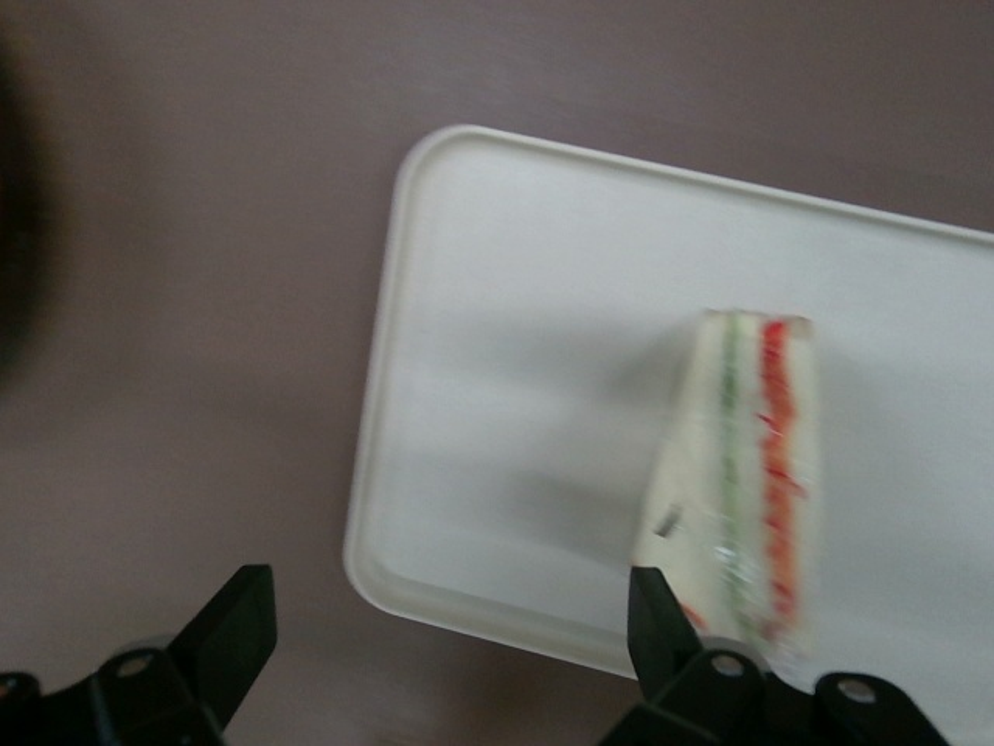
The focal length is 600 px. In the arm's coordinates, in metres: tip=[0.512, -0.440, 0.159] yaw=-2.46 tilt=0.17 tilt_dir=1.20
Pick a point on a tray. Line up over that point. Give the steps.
Tray: pixel (513, 387)
Spot straight below the gripper: (519, 408)
Error right in the picture: about -0.003 m
Error up in the picture: about 0.012 m
Picture right, in the arm's axes = (cos(yaw), sin(yaw)) = (cos(-2.46), sin(-2.46)) = (-0.777, -0.630)
Picture up, in the arm's axes = (-sin(yaw), cos(yaw)) = (0.630, -0.777)
Move = error right * picture right + error up * picture up = -0.003 * (-0.777, -0.630) + 0.012 * (0.630, -0.777) = (0.010, -0.007) m
Goal = tip + move = (0.512, -0.440) + (0.010, -0.007) = (0.522, -0.447) m
Length of the move = sqrt(0.010^2 + (-0.007)^2) = 0.012 m
Already lined up (within 0.02 m)? 0.012 < 0.02, so yes
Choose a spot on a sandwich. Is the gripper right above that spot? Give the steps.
Sandwich: pixel (744, 490)
Spot straight below the gripper: (519, 408)
Error right in the picture: about 0.100 m
Error up in the picture: about -0.014 m
Picture right, in the arm's axes = (cos(yaw), sin(yaw)) = (cos(-2.46), sin(-2.46)) = (-0.777, -0.630)
Picture up, in the arm's axes = (-sin(yaw), cos(yaw)) = (0.630, -0.777)
Move = error right * picture right + error up * picture up = 0.100 * (-0.777, -0.630) + (-0.014) * (0.630, -0.777) = (-0.087, -0.052) m
Goal = tip + move = (0.512, -0.440) + (-0.087, -0.052) = (0.425, -0.492) m
Length of the move = sqrt((-0.087)^2 + (-0.052)^2) = 0.101 m
Lined up (within 0.02 m)? 0.101 >= 0.02, so no
